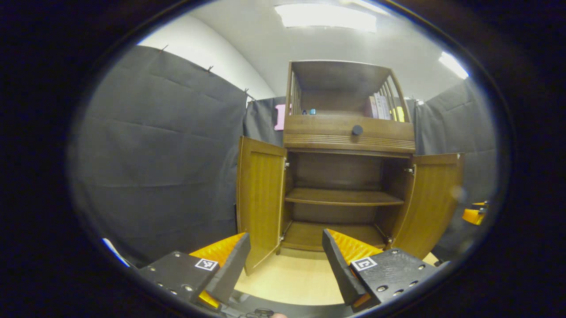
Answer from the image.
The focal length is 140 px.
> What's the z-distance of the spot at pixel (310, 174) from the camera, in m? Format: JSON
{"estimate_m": 0.900}
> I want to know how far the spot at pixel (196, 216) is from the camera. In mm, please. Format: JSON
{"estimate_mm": 980}
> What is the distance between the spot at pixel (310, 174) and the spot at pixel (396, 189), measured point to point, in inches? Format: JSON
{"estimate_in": 21.8}
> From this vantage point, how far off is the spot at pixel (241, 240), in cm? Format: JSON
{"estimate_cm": 12.2}
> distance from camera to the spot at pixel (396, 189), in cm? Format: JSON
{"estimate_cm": 57.1}
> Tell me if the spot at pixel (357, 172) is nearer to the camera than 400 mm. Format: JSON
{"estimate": false}
